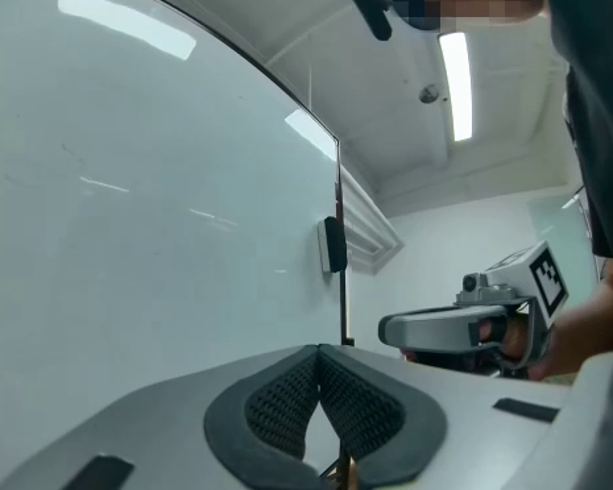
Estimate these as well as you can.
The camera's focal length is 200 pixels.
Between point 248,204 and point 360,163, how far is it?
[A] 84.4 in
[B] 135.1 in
B
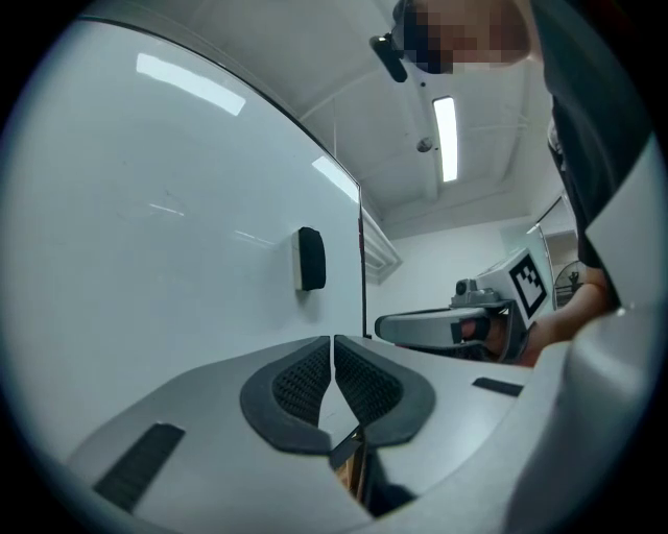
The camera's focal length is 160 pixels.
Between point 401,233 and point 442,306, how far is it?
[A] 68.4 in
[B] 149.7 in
A
